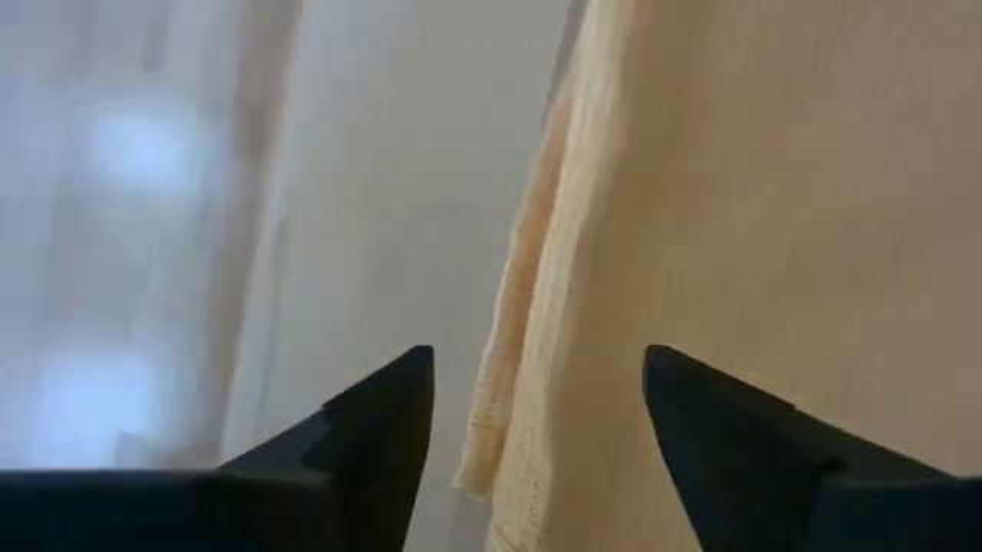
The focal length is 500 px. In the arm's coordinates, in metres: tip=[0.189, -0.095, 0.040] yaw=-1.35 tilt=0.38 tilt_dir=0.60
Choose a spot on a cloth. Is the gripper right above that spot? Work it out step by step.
Cloth: pixel (748, 229)
Where the gripper would land: (550, 341)
Gap right in the image ≈ 0.060 m
Gap up in the image ≈ 0.035 m
Image right, in the arm's axes = (cos(yaw), sin(yaw)) = (cos(-1.35), sin(-1.35)) = (0.219, -0.976)
Image up, in the arm's axes = (-sin(yaw), cos(yaw)) = (0.976, 0.219)
Move = gap right × image right + gap up × image up = 0.060 × (0.219, -0.976) + 0.035 × (0.976, 0.219) = (0.047, -0.051) m
Goal = tip + move = (0.189, -0.095) + (0.047, -0.051) = (0.236, -0.146) m
Distance to move = √(0.047² + (-0.051)²) = 0.069 m
Lined up (within 0.02 m)? 0.069 ≥ 0.02, so no
